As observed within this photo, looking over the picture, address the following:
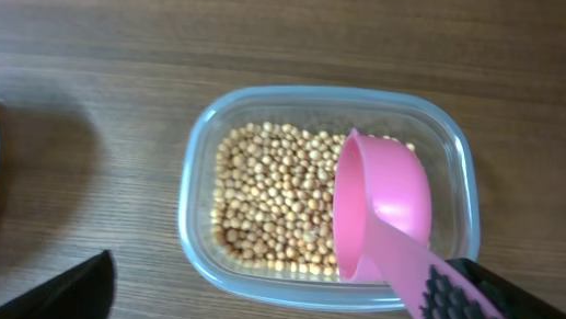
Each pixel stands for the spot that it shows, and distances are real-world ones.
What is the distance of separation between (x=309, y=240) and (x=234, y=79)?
146 millimetres

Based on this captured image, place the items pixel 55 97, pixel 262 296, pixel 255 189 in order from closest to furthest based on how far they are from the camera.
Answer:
pixel 262 296, pixel 255 189, pixel 55 97

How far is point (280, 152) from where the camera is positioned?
24.0 cm

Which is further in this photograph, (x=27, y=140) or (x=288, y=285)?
(x=27, y=140)

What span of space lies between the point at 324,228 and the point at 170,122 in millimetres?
148

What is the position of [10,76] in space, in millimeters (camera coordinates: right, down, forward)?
(-231, -71, 295)

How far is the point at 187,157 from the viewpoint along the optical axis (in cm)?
19.9

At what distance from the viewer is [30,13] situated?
313mm

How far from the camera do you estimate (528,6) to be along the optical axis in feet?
1.03

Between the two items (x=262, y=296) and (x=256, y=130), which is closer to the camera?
(x=262, y=296)

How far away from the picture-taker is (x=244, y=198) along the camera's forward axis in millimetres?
227

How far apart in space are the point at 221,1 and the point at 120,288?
24.9 cm

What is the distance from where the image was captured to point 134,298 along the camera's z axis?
0.808 feet

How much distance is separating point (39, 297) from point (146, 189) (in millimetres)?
207

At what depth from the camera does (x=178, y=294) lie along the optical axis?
0.25m

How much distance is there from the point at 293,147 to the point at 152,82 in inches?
5.46

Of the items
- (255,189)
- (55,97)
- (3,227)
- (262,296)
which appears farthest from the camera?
(55,97)

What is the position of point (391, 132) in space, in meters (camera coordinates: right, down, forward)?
(0.069, -0.018, 0.226)

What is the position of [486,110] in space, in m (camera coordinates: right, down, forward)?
(0.165, -0.040, 0.285)

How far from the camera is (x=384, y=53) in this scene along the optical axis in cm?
30.0

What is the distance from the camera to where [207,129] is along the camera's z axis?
20.4 centimetres

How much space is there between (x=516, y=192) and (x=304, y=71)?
187 millimetres
